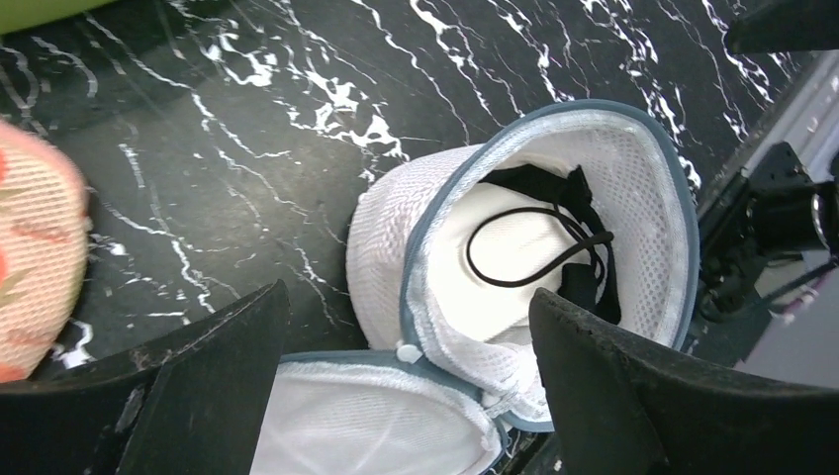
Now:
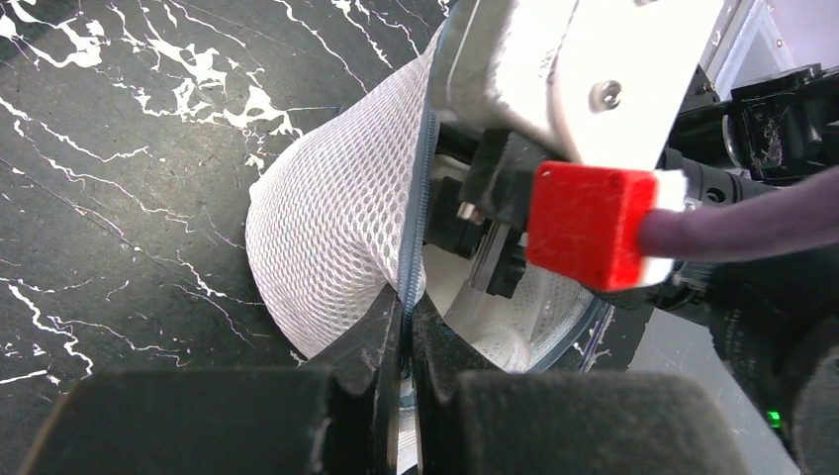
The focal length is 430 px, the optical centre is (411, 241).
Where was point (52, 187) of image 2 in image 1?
[218, 171]
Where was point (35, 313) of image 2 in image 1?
[185, 265]
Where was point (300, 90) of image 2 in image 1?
[413, 123]
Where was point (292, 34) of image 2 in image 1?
[413, 78]
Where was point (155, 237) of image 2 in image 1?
[281, 223]
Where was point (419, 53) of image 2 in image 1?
[516, 106]
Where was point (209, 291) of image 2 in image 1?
[312, 275]
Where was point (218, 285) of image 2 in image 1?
[320, 272]
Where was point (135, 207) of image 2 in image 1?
[270, 196]
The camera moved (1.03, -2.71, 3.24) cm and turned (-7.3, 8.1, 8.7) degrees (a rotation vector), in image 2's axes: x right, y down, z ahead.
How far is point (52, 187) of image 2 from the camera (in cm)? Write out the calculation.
Same point in image 1: (218, 171)
Lens distortion: small
Without the rotation = (218, 171) rotated by (7.3, -8.1, -8.7) degrees = (119, 144)
Shift in x = 119 - 52 = 67 px
Pixels from centre = 119 - 411 = -292 px
Depth = (focal length * move right - pixels from centre * move ahead) / shift = (430 * 1.03 - (-292) * 3.24) / 67 = (442.9 - (-946.08)) / 67 = 1388.98 / 67 = 20.7 cm
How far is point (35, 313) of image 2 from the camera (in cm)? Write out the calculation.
Same point in image 1: (185, 265)
Lens distortion: small
Without the rotation = (185, 265) rotated by (7.3, -8.1, -8.7) degrees = (105, 252)
Shift in x = 105 - 35 = 70 px
Pixels from centre = 105 - 411 = -306 px
Depth = (focal length * move right - pixels from centre * move ahead) / shift = (430 * 1.03 - (-306) * 3.24) / 70 = (442.9 - (-991.44)) / 70 = 1434.34 / 70 = 20.5 cm
